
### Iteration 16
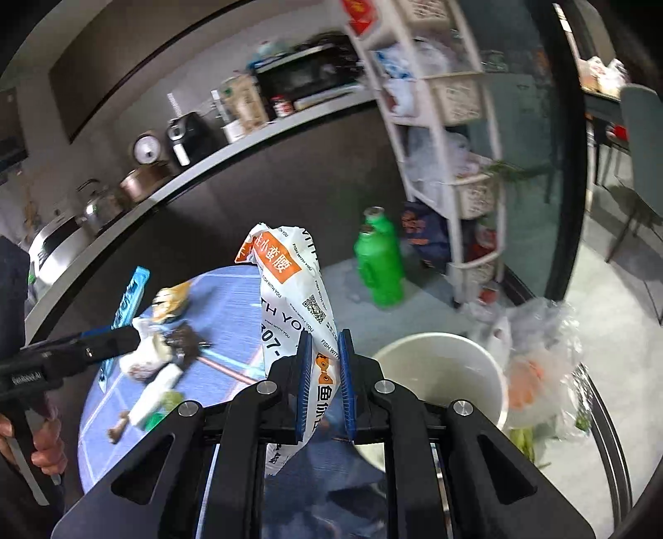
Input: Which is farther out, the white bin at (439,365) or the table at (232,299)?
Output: The table is the farther one.
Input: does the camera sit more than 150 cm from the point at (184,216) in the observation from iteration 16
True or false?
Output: False.
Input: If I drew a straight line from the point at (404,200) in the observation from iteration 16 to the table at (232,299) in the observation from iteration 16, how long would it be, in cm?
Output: I'd say 100 cm.

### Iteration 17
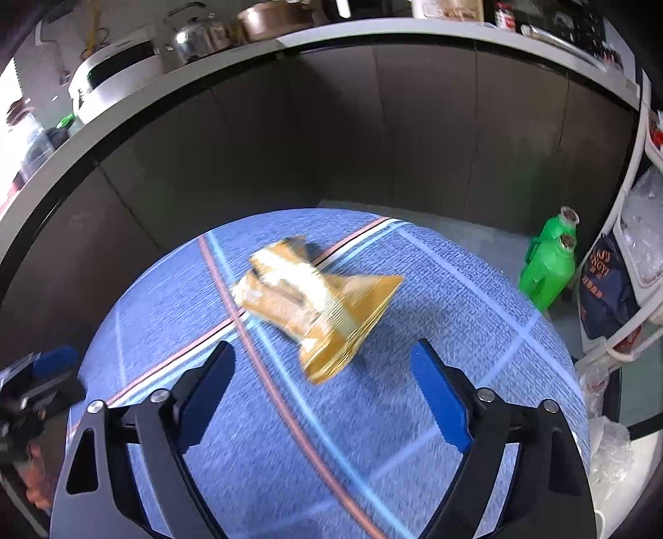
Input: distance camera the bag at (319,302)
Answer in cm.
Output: The depth is 14 cm.
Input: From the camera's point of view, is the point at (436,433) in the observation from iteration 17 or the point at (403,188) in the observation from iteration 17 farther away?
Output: The point at (403,188) in the observation from iteration 17, by depth.
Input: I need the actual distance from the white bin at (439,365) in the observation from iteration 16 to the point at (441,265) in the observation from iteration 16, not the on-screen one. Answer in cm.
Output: Straight line: 56 cm.

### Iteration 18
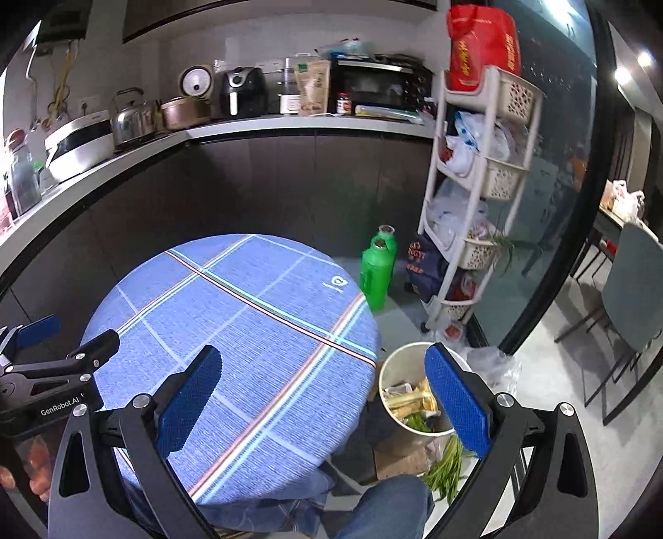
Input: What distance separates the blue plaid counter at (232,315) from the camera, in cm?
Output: Maybe 40 cm.
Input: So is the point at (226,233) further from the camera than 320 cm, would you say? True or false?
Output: False.
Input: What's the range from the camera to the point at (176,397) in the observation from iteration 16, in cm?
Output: Looks like 26 cm.
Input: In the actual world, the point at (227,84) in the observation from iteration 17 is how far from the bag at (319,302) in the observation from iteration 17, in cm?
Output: Somewhere around 70 cm.
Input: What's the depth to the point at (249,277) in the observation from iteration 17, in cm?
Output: The point at (249,277) in the observation from iteration 17 sits about 20 cm away.
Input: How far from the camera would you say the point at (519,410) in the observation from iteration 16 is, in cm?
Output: The camera is 42 cm from the point at (519,410) in the observation from iteration 16.
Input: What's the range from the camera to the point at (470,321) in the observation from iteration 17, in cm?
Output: 16 cm from the camera.
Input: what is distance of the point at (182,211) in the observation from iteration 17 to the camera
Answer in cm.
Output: I'd say 52 cm.
